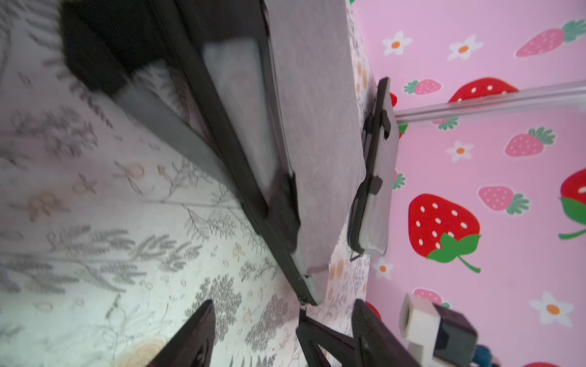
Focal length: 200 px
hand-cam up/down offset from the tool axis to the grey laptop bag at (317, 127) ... Up: 4 cm
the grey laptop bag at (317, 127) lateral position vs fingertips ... Right: 3 cm
